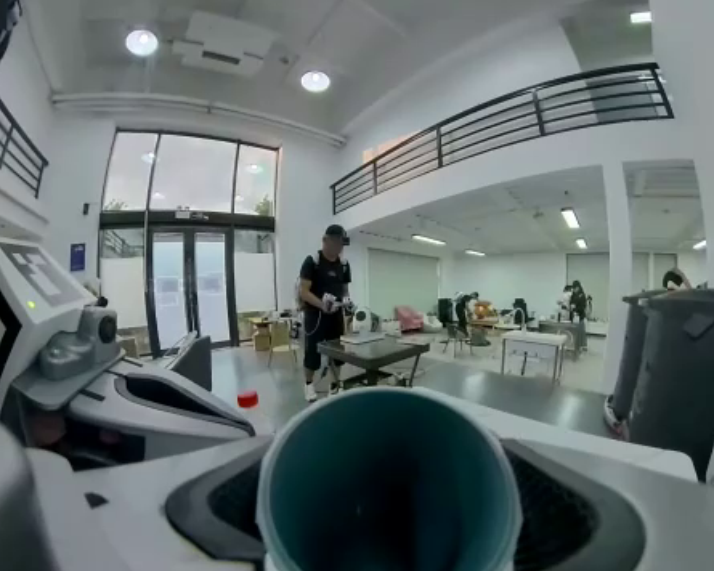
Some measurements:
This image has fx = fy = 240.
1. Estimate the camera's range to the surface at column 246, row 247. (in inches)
200.8 in.
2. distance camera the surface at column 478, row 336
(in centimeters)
480.1 cm.
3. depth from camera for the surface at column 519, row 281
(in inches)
214.2 in.
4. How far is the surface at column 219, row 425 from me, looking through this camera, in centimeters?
11.1 cm.
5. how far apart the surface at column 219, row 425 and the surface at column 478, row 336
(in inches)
217.3 in.
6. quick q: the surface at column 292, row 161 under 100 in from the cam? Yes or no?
No.
